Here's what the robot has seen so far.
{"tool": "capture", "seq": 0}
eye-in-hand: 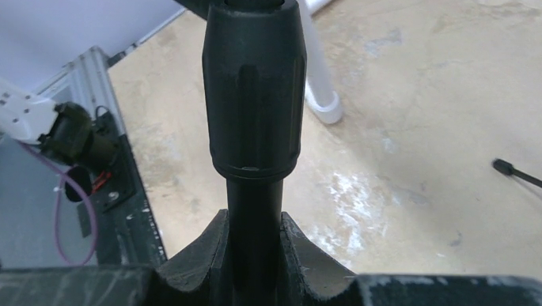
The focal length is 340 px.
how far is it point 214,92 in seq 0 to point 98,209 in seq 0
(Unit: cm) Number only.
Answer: 57.3
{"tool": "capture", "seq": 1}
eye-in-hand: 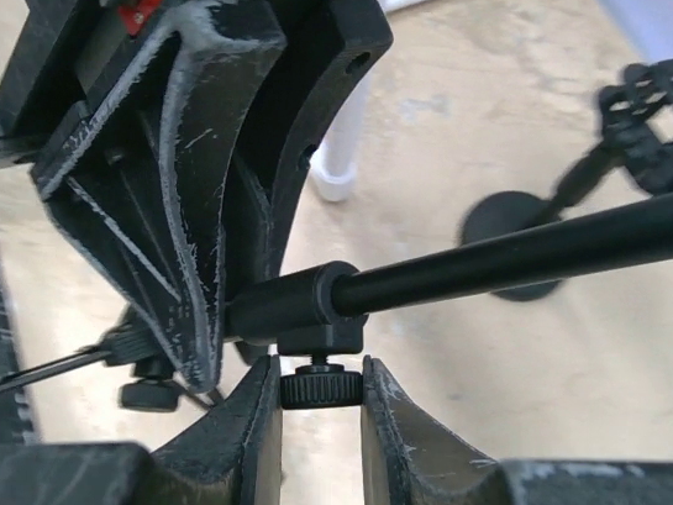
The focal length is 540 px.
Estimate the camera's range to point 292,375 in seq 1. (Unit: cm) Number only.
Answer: 12.5
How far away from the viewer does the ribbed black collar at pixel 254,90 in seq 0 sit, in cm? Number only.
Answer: 7.3
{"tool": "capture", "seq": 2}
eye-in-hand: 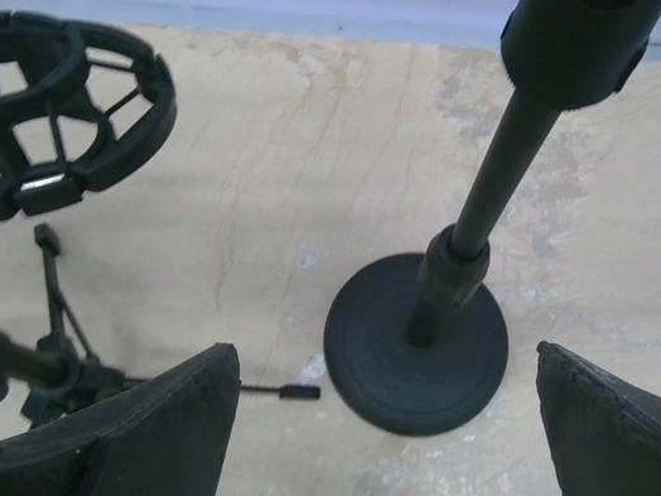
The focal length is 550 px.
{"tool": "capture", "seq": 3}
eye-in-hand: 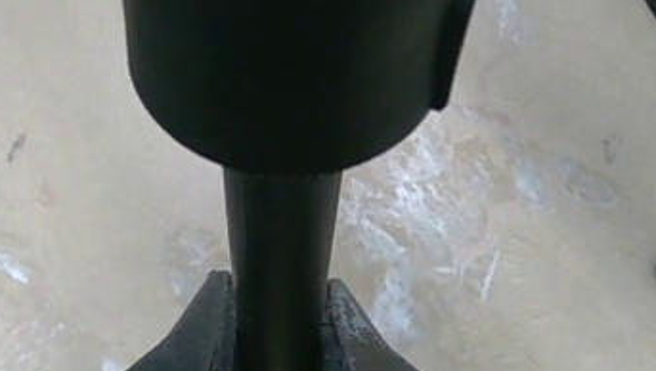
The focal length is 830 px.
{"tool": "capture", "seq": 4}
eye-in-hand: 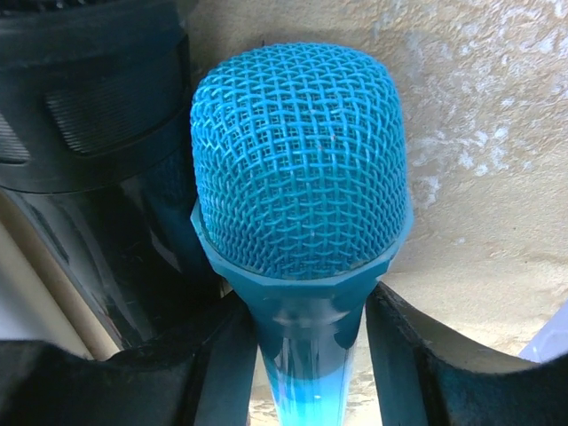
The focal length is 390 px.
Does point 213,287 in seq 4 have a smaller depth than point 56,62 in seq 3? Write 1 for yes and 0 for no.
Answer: 1
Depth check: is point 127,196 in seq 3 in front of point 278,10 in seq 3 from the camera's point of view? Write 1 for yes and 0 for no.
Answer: 0
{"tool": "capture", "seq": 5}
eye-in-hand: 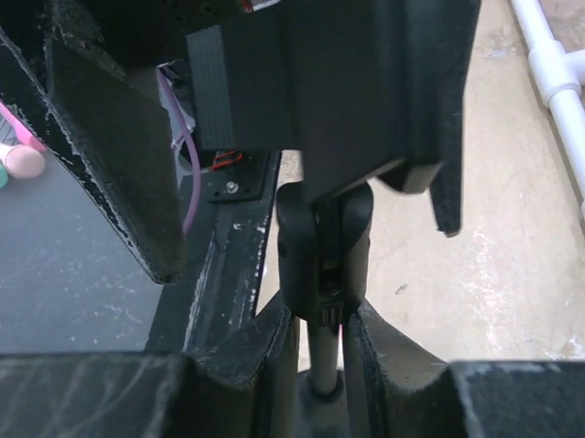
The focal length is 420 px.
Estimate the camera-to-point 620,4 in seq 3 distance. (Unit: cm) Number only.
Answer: 34.4
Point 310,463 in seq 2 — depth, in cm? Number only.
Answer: 30.5
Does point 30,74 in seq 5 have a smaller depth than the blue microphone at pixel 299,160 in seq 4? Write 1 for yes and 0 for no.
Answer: 0
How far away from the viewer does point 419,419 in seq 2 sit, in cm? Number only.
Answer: 30.0
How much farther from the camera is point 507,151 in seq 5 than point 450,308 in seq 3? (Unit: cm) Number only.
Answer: 8.7
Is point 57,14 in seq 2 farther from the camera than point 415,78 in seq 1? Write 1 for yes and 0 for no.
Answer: 0
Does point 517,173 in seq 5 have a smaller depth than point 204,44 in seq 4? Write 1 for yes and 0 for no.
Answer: 0
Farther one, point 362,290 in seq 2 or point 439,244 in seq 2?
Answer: point 362,290 in seq 2
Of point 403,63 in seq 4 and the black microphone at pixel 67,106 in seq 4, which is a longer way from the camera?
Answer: point 403,63 in seq 4
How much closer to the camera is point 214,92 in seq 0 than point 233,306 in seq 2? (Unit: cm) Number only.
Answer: 26.5
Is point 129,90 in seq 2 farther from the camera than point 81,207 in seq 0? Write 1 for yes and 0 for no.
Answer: 0
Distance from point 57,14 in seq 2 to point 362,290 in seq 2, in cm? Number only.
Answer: 31.7
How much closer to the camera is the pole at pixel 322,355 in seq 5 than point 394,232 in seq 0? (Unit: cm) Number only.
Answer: 27.8
